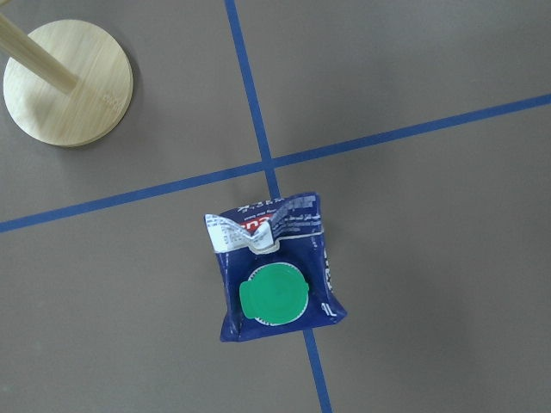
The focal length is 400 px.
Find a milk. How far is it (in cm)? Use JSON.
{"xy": [275, 267], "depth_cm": 20.5}
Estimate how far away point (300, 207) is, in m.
0.204
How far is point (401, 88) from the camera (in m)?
0.409
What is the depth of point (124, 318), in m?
0.395
